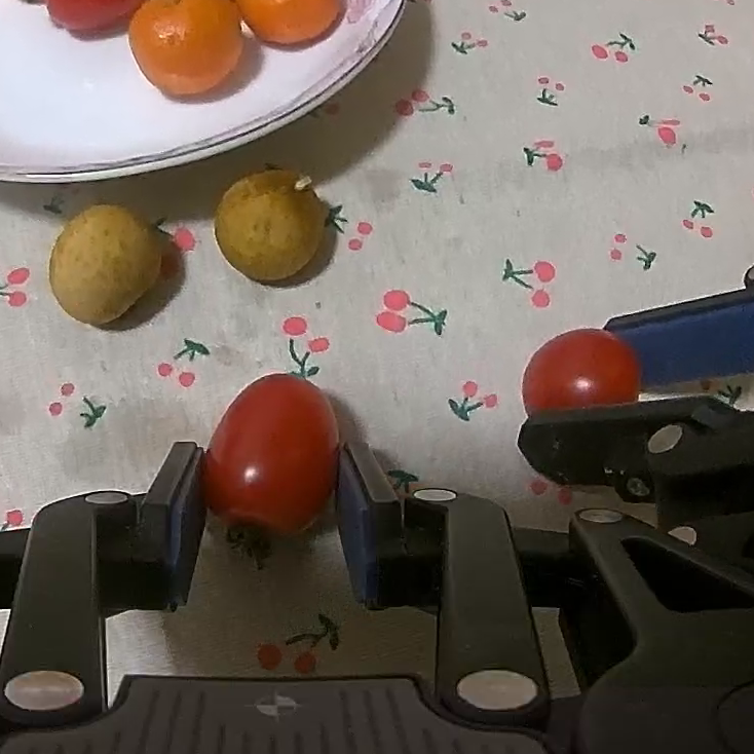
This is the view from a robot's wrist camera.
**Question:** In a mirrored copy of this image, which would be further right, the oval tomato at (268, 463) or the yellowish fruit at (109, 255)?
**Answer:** the yellowish fruit

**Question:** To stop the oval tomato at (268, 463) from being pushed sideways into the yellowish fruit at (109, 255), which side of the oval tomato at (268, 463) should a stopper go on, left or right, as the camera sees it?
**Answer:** left

